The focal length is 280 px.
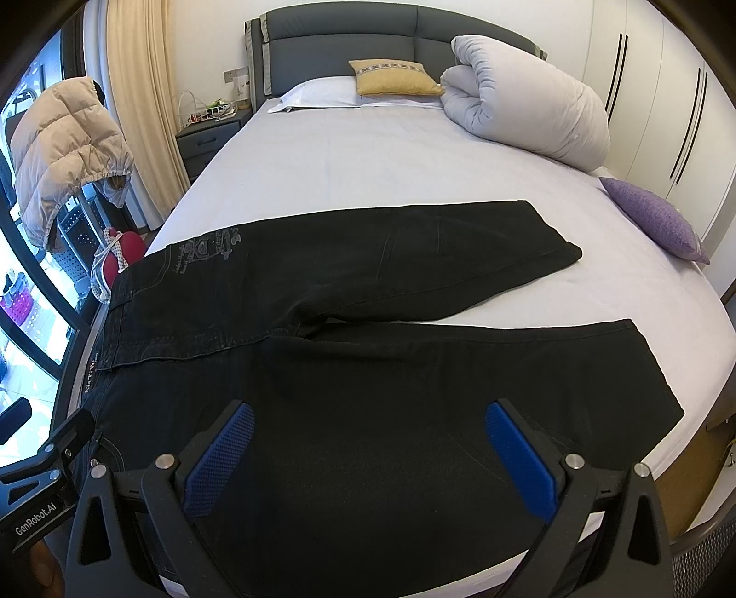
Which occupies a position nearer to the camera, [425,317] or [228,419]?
[228,419]

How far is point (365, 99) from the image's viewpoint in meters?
0.993

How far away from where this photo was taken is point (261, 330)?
0.202 m

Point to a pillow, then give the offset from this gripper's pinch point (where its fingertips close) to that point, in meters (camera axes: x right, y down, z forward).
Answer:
[318,94], offset (-0.231, -1.088, 0.845)

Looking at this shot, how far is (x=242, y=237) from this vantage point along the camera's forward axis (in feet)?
0.923

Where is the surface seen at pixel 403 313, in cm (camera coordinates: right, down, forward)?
(3.6, -0.7, 27.3)

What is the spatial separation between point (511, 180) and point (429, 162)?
0.687ft

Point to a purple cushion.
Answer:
(653, 221)

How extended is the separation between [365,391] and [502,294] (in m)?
0.239

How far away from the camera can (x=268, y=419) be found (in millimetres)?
163

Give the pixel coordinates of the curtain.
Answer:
[138,92]

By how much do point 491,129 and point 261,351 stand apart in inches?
38.70

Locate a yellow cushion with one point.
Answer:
[391, 76]

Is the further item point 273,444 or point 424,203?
point 424,203

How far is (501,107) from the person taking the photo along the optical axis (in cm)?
62.9

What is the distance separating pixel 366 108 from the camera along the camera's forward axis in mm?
961

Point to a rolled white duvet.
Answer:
[529,106]

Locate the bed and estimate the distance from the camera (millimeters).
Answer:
[368,157], 574 millimeters

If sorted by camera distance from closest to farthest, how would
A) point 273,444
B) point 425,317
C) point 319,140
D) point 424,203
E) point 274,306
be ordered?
point 273,444 → point 274,306 → point 425,317 → point 424,203 → point 319,140

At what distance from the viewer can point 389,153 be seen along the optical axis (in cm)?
59.5

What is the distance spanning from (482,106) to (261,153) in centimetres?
72.0

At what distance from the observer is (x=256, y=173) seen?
1.709 feet

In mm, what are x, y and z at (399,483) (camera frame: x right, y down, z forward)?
(19, 99, 147)
